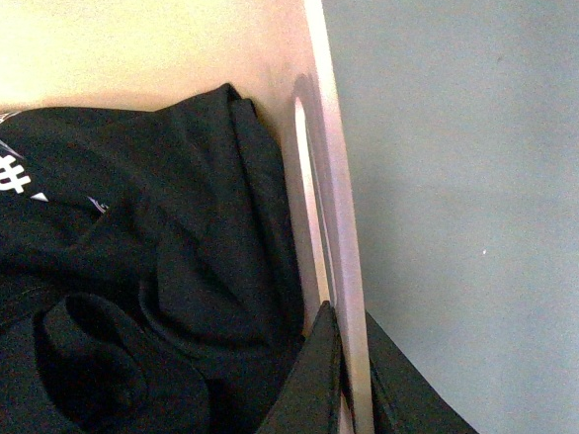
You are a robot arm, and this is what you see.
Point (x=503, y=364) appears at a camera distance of thirteen inches.
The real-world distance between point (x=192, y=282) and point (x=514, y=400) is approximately eleven inches.
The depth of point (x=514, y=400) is twelve inches.
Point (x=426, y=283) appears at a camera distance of fourteen inches.
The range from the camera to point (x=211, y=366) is eight inches.
